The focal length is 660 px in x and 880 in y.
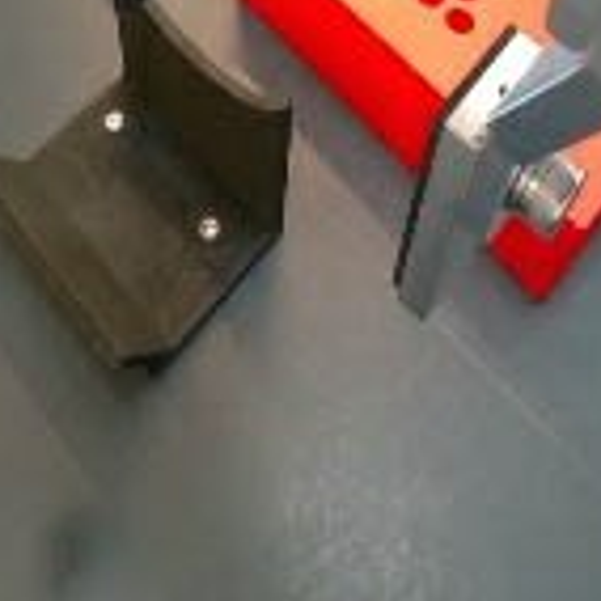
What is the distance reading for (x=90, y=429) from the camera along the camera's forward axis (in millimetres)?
296

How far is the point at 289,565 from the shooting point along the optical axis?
28.3 centimetres

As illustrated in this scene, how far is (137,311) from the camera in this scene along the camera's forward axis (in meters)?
0.309

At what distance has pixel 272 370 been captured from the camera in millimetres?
315

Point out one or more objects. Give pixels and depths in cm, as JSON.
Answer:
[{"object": "peg", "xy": [141, 222], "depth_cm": 33.1}, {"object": "floor", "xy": [294, 471], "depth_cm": 29.8}]

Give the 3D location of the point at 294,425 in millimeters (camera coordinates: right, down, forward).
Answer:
(-3, 42, 306)

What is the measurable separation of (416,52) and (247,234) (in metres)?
0.109

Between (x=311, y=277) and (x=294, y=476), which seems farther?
(x=311, y=277)

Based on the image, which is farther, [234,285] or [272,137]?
[234,285]

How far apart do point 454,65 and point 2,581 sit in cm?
27.3

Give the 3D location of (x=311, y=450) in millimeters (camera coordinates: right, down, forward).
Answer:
(4, 50, 302)

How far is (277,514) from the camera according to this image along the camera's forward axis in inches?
11.43

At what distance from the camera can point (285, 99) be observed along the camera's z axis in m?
0.379

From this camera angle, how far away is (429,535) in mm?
294

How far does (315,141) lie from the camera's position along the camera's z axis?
1.212 feet

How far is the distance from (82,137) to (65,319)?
0.265 ft

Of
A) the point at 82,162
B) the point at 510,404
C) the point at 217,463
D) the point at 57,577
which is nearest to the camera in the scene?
the point at 57,577

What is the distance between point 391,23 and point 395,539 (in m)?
0.189
